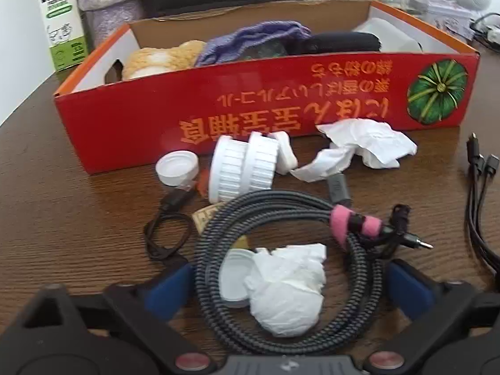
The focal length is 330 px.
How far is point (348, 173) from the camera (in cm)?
22.2
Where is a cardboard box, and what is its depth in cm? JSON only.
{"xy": [119, 125], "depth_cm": 20.6}
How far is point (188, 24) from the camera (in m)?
0.370
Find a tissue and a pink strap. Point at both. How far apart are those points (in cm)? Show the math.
Tissue: at (284, 283), depth: about 13.2 cm
Pink strap: at (339, 215), depth: about 16.0 cm
Offset in the image plane: about 3.6 cm
Depth offset = 16.0 - 13.2 = 2.8 cm
Straight-line distance = sqrt(offset in the image plane^2 + depth offset^2) = sqrt(3.6^2 + 2.8^2) = 4.6 cm
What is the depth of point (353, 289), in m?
0.141
